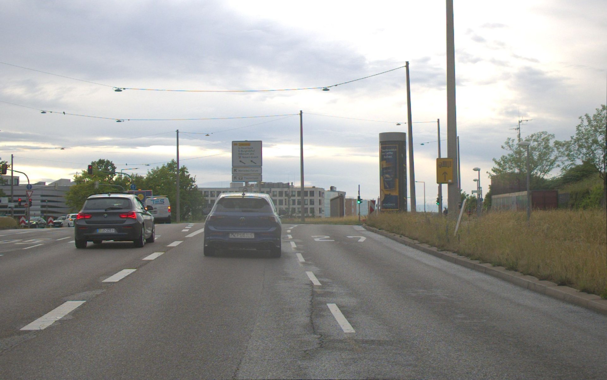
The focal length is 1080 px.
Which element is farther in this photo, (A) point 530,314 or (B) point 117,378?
(A) point 530,314

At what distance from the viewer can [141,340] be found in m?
10.2

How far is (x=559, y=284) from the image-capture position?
1563 centimetres

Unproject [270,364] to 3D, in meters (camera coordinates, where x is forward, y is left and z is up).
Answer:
(8.90, 0.26, -1.45)

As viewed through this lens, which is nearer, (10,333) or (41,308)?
(10,333)

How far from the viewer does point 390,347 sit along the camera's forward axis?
9810mm

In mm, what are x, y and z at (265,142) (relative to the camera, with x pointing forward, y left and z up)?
(75679, 2510, 3017)

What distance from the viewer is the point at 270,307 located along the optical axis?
13079 millimetres

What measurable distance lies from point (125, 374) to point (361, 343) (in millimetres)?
2497

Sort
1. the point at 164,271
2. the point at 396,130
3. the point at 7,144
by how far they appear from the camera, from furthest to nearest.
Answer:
the point at 7,144, the point at 396,130, the point at 164,271

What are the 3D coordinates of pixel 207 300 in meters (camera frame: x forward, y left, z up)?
(13.77, 1.19, -1.45)

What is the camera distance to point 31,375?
8.22 metres

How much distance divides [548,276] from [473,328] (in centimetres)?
600

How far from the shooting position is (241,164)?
7534cm

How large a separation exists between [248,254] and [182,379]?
15.3 metres

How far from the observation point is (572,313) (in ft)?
42.3

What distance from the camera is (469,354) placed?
9.41 m

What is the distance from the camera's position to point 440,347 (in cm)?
976

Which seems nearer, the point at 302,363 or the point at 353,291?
the point at 302,363

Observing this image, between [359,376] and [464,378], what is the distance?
808 millimetres

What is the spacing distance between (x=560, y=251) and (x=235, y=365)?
33.1 ft

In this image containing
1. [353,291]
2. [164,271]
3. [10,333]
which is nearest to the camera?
[10,333]

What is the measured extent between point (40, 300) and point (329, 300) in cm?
369
